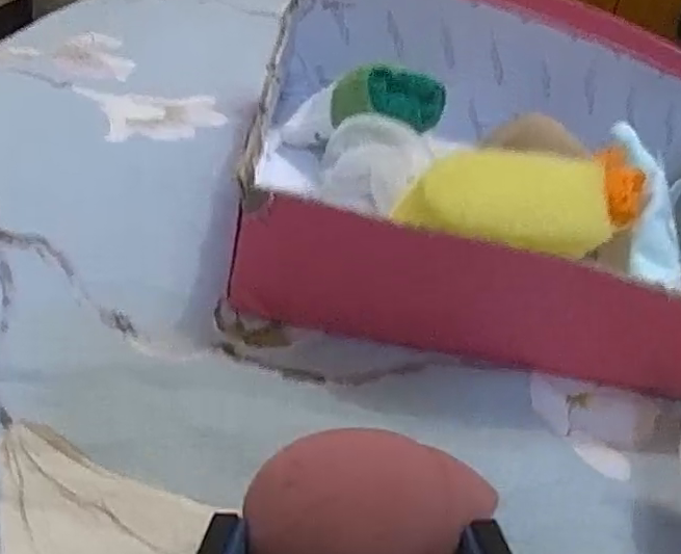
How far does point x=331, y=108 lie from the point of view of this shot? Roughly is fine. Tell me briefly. The estimated depth of point x=331, y=108 from the camera is 25 centimeters.
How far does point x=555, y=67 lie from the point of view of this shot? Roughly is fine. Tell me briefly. The estimated depth of point x=555, y=67 from the camera is 30 centimeters.
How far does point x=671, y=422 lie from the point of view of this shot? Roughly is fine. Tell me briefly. The estimated depth of point x=671, y=422 from the camera is 21 centimeters.
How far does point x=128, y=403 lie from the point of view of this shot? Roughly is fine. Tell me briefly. The estimated depth of point x=128, y=403 from the camera is 16 centimeters.
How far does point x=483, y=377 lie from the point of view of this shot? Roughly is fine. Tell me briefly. The estimated depth of point x=483, y=377 from the camera is 20 centimeters.
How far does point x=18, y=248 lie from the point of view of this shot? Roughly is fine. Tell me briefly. The estimated depth of point x=18, y=248 from the camera is 19 centimeters.
